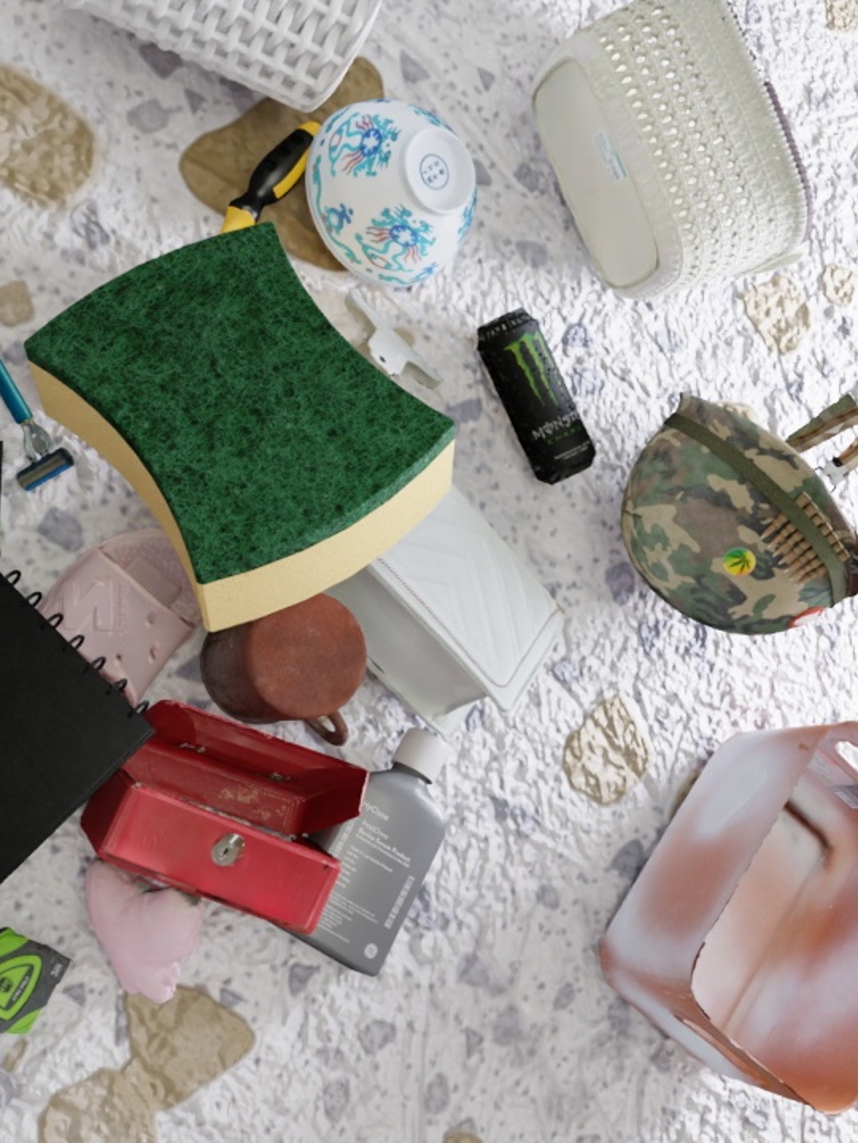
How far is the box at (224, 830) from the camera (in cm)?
97.3
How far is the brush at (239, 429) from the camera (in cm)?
97.4
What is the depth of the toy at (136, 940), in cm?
97.5
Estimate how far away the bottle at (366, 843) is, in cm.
106.1
